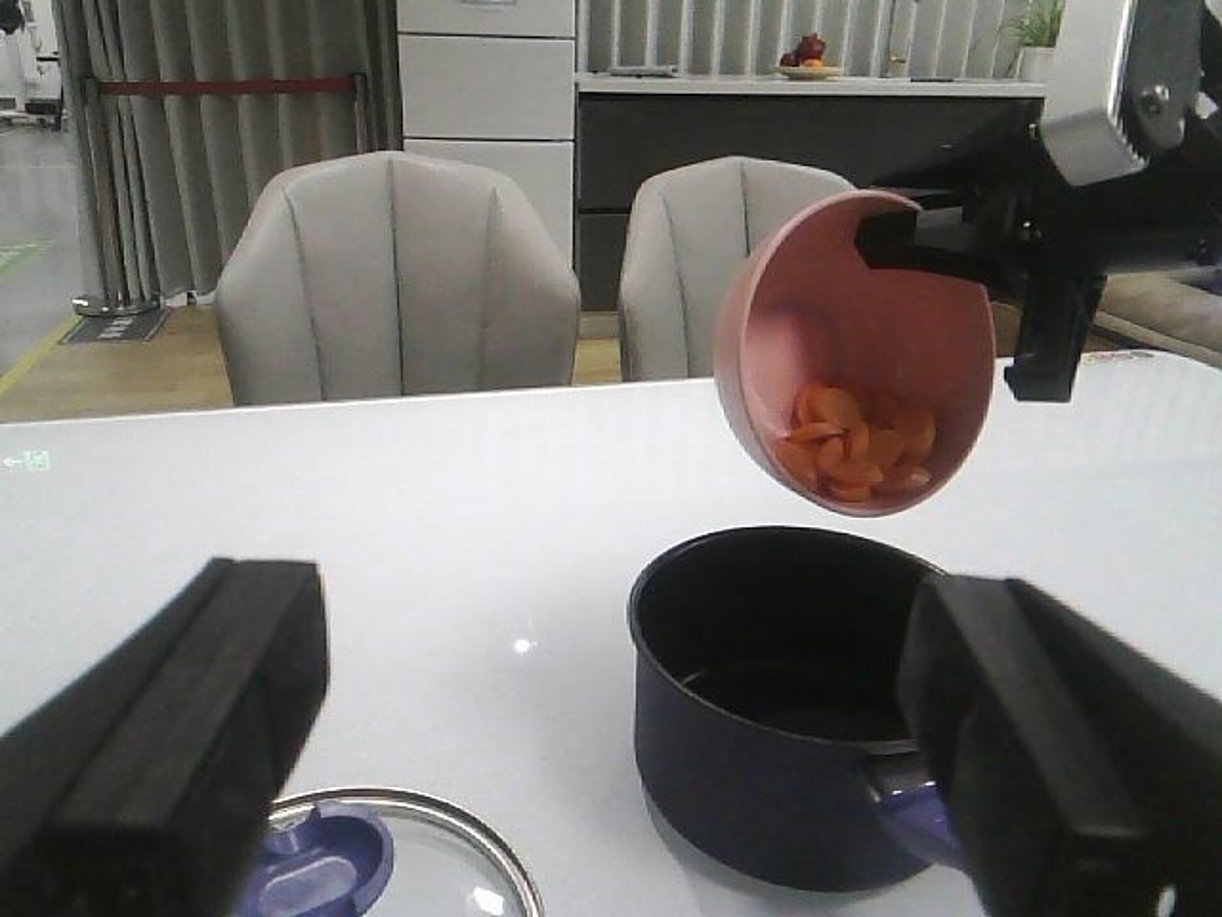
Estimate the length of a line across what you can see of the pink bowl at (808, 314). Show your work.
Physical size ≈ 12.9 cm
Edge pixels: (761, 242), (951, 475)
Size in the image = √((951 − 761)² + (475 − 242)²) = 301 px
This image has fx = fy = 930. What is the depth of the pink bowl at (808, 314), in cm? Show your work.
Distance = focal length × physical size ÷ size in the image = 930 × 12.9 ÷ 301 = 39.9 cm
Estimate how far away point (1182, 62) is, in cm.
27.0
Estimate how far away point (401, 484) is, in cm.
73.7
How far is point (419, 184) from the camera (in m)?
1.35
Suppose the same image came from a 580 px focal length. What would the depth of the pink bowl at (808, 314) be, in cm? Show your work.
Distance = focal length × physical size ÷ size in the image = 580 × 12.9 ÷ 301 = 24.9 cm
